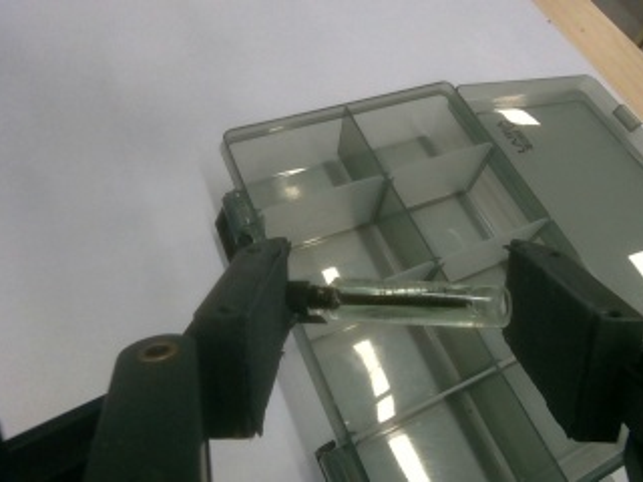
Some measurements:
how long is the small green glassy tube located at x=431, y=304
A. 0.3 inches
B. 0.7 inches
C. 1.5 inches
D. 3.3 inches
C.

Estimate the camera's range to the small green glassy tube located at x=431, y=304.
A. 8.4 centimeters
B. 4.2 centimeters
A.

